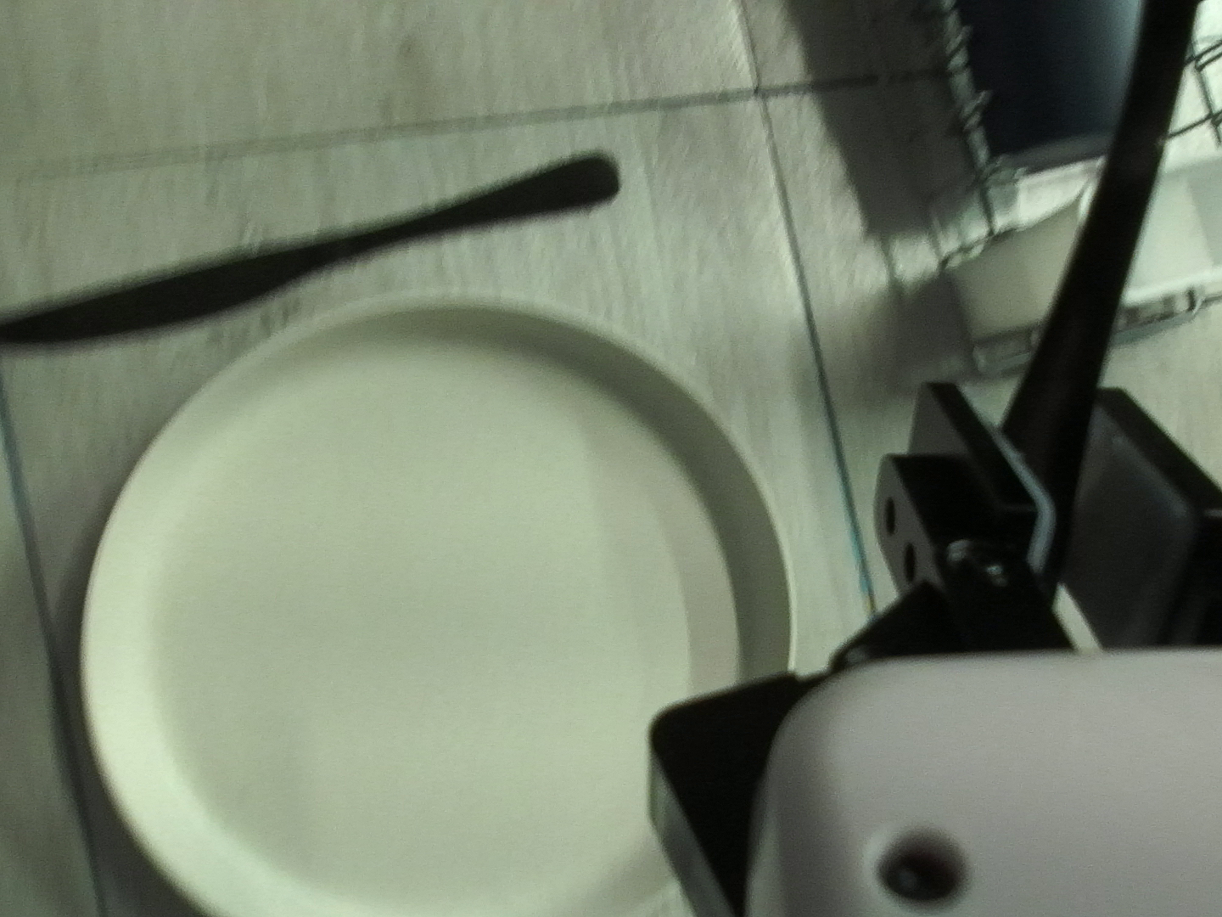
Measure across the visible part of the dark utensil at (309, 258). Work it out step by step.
Physical span ≈ 23.4 cm
Edge pixels: (5, 343), (618, 174)
Span in pixels = √((618 − 5)² + (343 − 174)²) = 636 px
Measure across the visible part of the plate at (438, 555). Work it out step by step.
Physical span ≈ 24.8 cm
Edge pixels: (86, 610), (787, 610)
Span in pixels = 787 − 86 = 701 px
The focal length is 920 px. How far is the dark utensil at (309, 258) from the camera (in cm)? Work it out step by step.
Distance from the camera = focal length × physical span ÷ span in pixels = 920 × 23.4 ÷ 636 = 33.8 cm
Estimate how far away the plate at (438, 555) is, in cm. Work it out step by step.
Distance from the camera = focal length × physical span ÷ span in pixels = 920 × 24.8 ÷ 701 = 32.5 cm
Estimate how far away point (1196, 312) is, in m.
0.431
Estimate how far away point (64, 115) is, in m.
0.332
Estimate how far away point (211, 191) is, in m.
0.342
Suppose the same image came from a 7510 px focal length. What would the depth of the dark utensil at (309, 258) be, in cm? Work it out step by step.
Distance from the camera = focal length × physical span ÷ span in pixels = 7510 × 23.4 ÷ 636 = 276.3 cm
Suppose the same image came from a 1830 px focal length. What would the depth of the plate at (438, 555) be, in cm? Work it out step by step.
Distance from the camera = focal length × physical span ÷ span in pixels = 1830 × 24.8 ÷ 701 = 64.7 cm
